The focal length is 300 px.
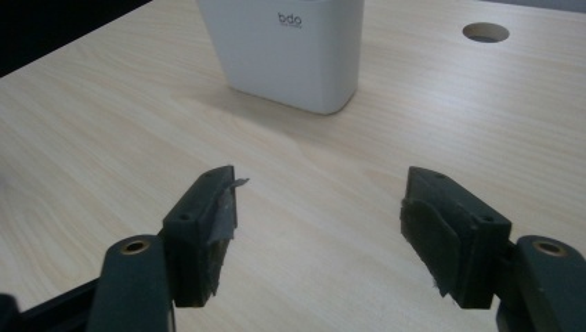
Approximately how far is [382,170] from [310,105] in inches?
3.67

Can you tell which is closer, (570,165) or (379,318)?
(379,318)

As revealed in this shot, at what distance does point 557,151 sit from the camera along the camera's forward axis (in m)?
0.238

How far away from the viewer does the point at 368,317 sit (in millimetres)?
180

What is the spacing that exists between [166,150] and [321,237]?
6.95 inches

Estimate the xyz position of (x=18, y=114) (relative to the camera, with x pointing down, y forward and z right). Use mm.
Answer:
(-63, 364, -334)

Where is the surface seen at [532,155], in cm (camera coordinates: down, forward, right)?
(-0.8, 23.8, 19.2)

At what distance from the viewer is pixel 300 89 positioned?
278mm

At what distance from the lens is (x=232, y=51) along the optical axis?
29.1cm

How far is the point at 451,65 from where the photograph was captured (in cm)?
32.5

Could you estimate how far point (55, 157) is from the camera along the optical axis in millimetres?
306

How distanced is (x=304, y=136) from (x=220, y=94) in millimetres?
121

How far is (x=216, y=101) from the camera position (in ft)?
1.094

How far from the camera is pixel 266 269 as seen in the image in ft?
0.676

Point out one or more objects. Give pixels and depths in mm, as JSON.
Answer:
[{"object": "caddy", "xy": [290, 47], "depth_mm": 246}]

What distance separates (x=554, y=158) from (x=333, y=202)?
0.178 meters

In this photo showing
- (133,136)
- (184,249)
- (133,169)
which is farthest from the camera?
(133,136)

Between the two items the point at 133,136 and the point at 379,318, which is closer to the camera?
the point at 379,318
